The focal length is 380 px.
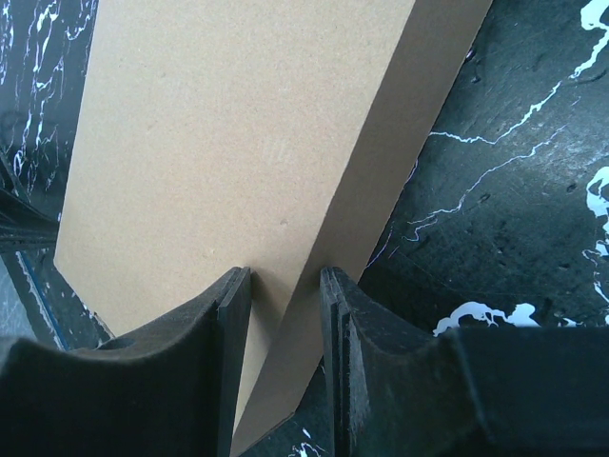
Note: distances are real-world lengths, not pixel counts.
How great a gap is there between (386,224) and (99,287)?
16.8cm

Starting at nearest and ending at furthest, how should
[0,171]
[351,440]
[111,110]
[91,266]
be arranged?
[351,440]
[111,110]
[91,266]
[0,171]

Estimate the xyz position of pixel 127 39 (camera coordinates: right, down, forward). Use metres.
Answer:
(-0.090, -0.097, 0.187)

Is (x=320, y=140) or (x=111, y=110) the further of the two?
(x=111, y=110)

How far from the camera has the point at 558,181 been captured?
13.8cm

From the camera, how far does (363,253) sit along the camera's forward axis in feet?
0.568

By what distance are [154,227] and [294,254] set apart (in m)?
0.085

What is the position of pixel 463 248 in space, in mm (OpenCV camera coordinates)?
(68, 7, 159)

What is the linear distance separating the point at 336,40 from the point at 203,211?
86 mm

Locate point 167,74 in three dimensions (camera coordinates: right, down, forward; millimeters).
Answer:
(-63, -72, 170)

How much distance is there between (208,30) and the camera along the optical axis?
15.3 centimetres

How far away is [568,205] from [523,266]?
0.090 feet

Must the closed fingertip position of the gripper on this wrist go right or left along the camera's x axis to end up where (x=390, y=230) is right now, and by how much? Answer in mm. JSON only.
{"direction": "right", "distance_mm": 49}

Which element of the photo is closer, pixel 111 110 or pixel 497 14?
pixel 497 14

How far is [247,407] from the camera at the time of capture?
0.155 metres

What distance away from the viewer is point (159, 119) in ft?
0.578

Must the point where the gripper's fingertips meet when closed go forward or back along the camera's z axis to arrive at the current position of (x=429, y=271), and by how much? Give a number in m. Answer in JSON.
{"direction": "forward", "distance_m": 0.019}

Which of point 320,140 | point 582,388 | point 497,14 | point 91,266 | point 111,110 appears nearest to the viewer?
point 582,388

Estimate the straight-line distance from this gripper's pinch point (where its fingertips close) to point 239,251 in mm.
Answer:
21

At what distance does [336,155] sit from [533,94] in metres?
0.084

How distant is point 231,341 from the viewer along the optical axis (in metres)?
0.111

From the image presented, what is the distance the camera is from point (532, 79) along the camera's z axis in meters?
0.142

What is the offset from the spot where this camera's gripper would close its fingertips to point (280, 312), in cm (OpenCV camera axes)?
(-0.1, 1.4, -0.9)

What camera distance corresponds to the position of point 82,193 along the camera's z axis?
225mm

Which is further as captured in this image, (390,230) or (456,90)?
(390,230)

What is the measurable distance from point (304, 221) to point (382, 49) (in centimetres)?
6.0

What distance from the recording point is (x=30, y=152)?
43.6 cm
